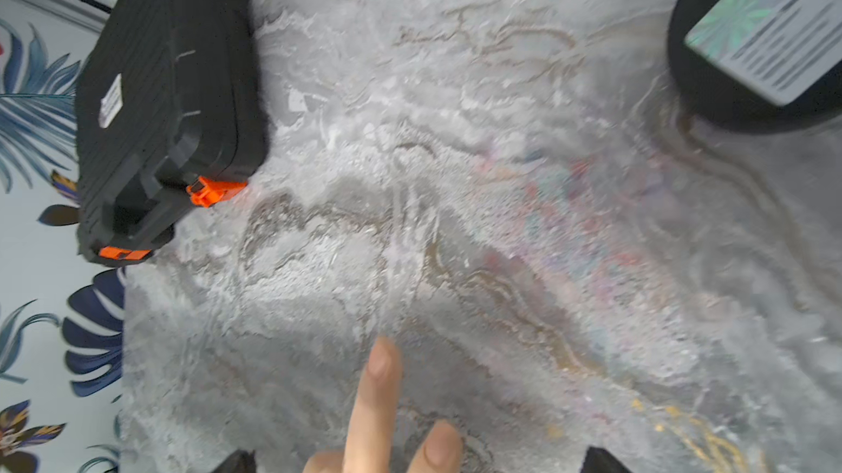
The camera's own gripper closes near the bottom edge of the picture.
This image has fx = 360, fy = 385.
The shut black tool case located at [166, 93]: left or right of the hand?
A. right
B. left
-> B.
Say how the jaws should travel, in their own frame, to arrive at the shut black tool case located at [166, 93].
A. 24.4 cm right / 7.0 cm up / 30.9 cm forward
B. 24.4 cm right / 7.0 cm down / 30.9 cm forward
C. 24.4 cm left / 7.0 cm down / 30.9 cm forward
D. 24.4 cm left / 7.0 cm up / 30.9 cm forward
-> D.
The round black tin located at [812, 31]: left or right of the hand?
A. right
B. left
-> A.
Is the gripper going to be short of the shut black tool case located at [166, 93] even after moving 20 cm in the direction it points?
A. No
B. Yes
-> B.
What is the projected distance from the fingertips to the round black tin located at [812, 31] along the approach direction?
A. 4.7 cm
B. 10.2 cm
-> B.
